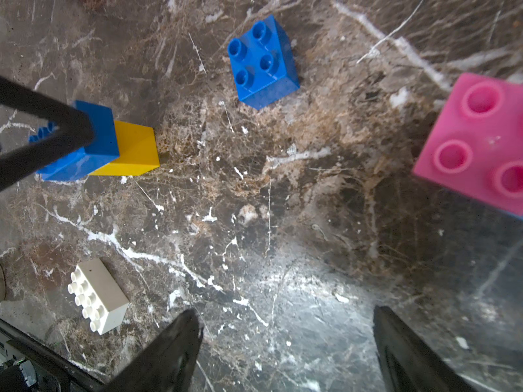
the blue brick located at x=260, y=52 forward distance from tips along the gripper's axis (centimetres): 7.5
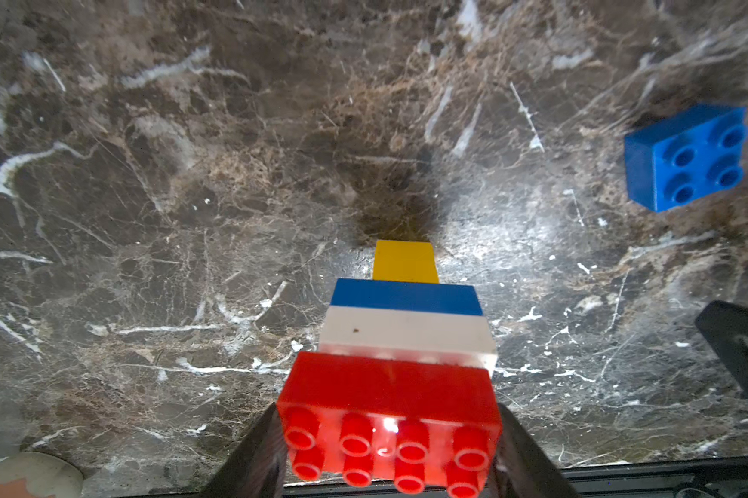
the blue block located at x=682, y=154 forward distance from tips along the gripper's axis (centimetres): 6.3
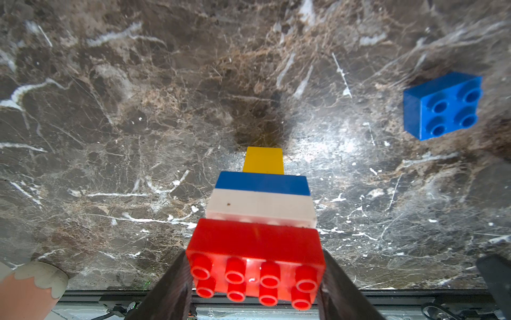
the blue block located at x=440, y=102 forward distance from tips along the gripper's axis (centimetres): 5.6
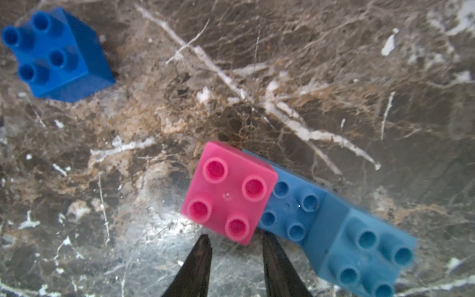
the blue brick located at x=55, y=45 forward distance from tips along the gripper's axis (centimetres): 3.0
